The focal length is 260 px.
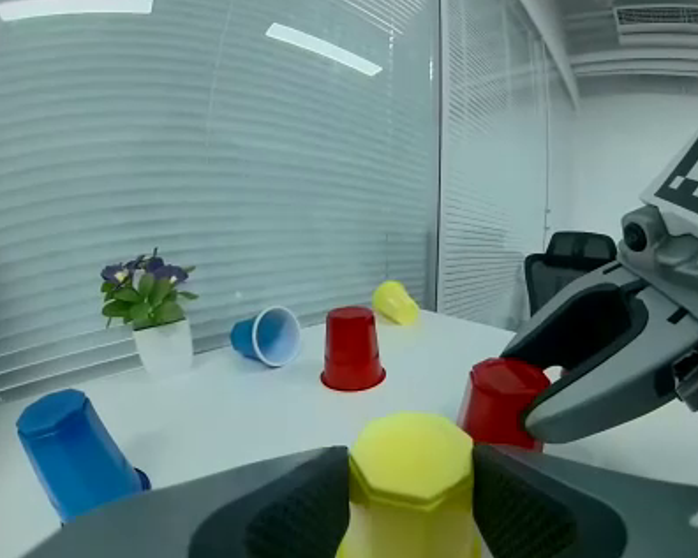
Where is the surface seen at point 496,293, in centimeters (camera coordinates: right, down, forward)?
(59.4, 4.7, 96.8)

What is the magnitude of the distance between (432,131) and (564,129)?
6.018 feet

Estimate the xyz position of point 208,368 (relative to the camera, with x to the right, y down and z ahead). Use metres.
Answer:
(-0.184, 0.109, 0.325)

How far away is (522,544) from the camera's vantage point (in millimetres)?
42

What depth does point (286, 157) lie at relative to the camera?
45.7cm

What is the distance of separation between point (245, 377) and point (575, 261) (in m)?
1.278

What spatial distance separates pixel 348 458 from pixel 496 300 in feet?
3.532

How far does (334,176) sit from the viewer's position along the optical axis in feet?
1.684

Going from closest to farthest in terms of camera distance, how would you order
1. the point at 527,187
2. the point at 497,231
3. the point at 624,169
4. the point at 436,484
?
1. the point at 436,484
2. the point at 497,231
3. the point at 527,187
4. the point at 624,169

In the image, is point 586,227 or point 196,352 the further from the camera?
point 586,227

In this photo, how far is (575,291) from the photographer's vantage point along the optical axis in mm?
136

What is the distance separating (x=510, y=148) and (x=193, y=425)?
1259 mm

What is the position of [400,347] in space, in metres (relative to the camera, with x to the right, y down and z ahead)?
(0.072, 0.098, 0.366)

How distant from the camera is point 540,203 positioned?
3.892 ft

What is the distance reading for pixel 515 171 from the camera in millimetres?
965

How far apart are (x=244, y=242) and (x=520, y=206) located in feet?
3.719

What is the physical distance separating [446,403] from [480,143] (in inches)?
34.49

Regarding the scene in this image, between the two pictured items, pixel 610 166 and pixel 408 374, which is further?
pixel 610 166

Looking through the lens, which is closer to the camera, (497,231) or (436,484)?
(436,484)

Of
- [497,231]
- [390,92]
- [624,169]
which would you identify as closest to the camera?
[390,92]

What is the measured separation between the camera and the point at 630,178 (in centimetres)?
148.1

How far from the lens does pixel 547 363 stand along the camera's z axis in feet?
0.481

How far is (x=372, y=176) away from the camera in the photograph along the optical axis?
565mm
